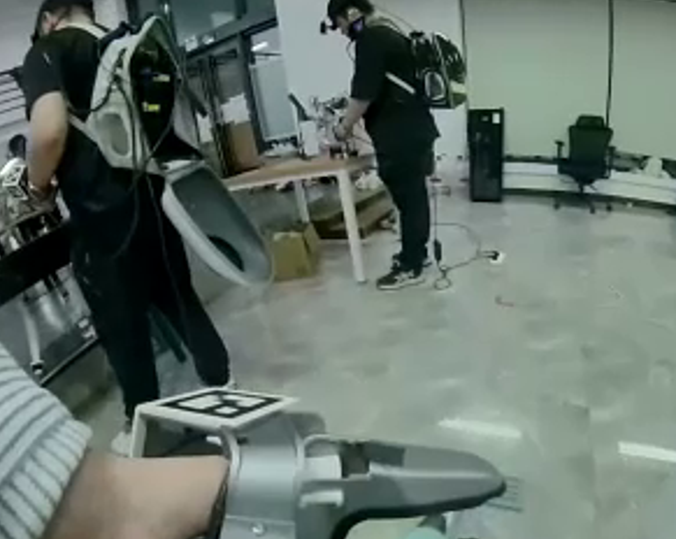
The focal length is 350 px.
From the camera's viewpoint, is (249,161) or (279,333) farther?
(249,161)

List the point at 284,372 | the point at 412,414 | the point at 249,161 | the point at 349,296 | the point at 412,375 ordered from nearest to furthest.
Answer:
the point at 412,414
the point at 412,375
the point at 284,372
the point at 349,296
the point at 249,161

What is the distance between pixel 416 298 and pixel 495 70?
365.0 cm

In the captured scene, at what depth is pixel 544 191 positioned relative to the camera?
159.14 inches

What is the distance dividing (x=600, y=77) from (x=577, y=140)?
2.856ft

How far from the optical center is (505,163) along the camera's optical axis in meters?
4.223

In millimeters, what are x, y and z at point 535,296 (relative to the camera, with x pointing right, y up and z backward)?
(1085, -101, -1771)

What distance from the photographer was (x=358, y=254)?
88.76 inches

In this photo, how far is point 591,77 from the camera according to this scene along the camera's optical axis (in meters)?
3.519

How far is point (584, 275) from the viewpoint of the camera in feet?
6.384

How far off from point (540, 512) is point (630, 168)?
460.6 cm

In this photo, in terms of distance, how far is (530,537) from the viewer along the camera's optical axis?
0.606 metres

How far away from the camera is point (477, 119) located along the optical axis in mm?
3947

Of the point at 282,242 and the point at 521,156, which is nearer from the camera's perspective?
the point at 282,242

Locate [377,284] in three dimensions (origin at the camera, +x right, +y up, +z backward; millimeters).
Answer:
(245, -90, -2232)

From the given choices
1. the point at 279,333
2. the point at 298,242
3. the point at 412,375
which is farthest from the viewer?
the point at 298,242

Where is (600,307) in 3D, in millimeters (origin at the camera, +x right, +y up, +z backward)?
(1378, -126, -1556)

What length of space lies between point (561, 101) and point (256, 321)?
13.959 ft

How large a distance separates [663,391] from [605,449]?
0.449 m

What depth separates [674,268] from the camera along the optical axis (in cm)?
190.8

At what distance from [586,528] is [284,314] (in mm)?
1826

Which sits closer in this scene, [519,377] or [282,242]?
[519,377]

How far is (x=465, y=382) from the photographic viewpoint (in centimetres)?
123.1
